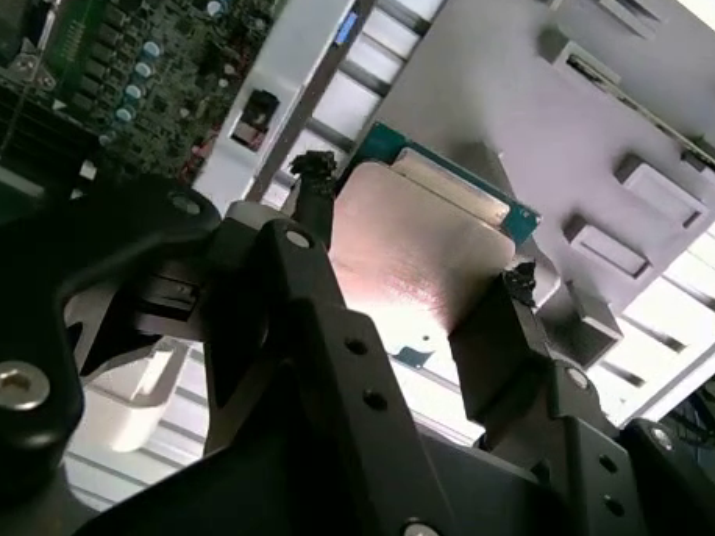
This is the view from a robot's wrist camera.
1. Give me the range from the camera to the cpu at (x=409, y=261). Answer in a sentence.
The cpu at (x=409, y=261) sits about 14 cm away.
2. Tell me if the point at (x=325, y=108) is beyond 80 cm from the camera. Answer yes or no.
No
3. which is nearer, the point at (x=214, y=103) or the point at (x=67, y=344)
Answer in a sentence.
The point at (x=67, y=344) is closer.
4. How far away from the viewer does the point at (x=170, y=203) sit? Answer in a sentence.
It's about 10 cm away.
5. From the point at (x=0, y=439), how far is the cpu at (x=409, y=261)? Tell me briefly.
Looks like 10 cm.
